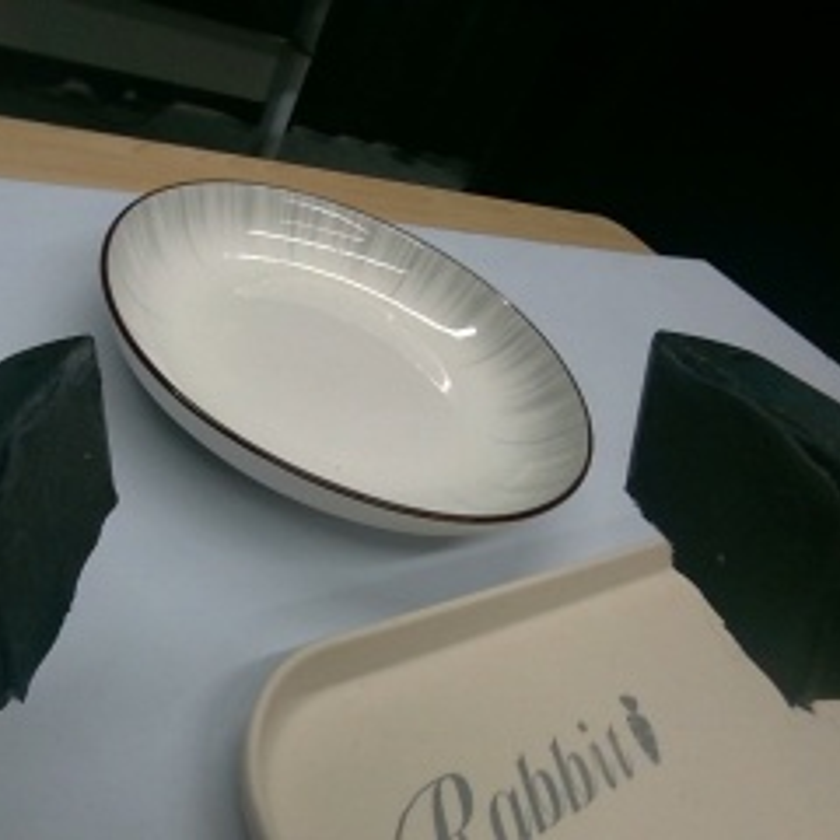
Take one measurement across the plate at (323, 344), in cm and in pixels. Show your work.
Physical size ≈ 17.1 cm
Edges: (106, 244), (579, 480)
Size in the image = √((579 - 106)² + (480 - 244)²) = 529 px
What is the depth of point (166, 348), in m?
0.266
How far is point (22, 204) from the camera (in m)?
0.300
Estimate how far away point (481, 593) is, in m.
0.219
